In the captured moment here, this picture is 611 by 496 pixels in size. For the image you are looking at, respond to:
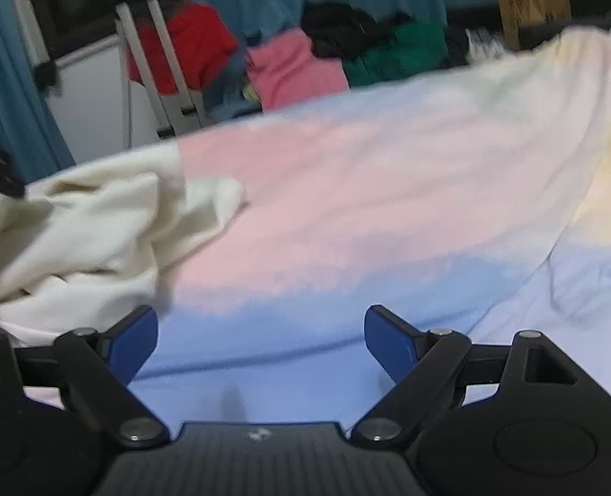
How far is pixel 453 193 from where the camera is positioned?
0.336 metres

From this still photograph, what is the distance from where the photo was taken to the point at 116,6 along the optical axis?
0.973 m

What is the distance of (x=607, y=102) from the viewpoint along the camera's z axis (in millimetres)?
412

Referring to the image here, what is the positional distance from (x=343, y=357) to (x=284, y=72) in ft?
3.866

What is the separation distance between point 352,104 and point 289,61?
80.9 cm

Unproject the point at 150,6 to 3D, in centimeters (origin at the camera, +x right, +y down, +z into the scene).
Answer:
(-48.2, -77.2, 108.4)

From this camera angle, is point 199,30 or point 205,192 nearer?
point 205,192

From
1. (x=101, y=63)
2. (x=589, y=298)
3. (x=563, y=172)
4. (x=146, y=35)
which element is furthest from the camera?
(x=101, y=63)

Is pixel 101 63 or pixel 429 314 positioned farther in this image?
pixel 101 63

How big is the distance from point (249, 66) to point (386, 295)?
4.031 ft

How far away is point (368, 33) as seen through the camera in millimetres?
1165

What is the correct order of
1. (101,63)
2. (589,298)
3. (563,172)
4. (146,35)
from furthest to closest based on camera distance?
1. (101,63)
2. (146,35)
3. (563,172)
4. (589,298)

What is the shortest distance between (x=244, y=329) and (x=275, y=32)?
1.477 metres

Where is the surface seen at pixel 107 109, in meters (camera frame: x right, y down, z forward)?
(-0.899, -0.630, 1.655)

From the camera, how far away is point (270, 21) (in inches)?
56.30

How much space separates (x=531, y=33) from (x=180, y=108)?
107.9 centimetres

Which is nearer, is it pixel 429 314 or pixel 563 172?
pixel 429 314

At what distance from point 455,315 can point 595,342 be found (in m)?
0.092

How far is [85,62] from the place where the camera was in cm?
153.1

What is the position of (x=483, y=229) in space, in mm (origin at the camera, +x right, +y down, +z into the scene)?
(134, -12, 290)

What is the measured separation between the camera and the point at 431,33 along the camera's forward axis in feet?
3.655

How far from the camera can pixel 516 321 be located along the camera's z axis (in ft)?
0.726

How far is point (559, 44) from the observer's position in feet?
1.876
